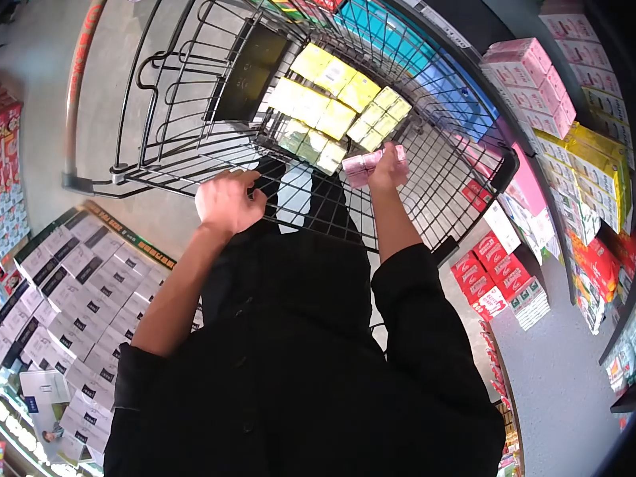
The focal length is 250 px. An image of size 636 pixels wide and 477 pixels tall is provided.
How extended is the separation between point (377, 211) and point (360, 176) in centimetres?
15.2

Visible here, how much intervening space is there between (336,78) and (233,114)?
241 mm

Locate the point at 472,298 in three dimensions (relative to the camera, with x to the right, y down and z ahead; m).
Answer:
(0.825, 0.308, 1.082)

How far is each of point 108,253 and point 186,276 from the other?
1311 millimetres

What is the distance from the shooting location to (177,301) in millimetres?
257

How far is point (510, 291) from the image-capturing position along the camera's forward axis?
0.888 metres

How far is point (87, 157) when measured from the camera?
2.771 ft

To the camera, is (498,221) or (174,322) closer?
(174,322)

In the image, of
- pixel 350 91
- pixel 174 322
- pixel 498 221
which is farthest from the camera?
pixel 498 221

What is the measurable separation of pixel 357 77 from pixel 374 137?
0.144m

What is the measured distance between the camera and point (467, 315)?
4.763 feet

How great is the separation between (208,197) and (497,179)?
20.82 inches

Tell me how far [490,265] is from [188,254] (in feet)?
4.420

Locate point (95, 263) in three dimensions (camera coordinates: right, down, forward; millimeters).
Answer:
(-1283, 141, 971)

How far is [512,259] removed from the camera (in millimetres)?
958

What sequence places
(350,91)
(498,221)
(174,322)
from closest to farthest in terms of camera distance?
(174,322) → (350,91) → (498,221)

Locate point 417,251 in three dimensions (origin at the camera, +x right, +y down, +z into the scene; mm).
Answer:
(140, 17, 326)

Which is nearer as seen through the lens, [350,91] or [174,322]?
[174,322]

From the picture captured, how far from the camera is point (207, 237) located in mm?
321

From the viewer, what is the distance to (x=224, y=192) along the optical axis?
1.116 ft

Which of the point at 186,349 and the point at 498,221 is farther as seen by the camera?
the point at 498,221

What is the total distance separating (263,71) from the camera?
16.49 inches

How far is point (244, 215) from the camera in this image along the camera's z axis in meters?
0.352
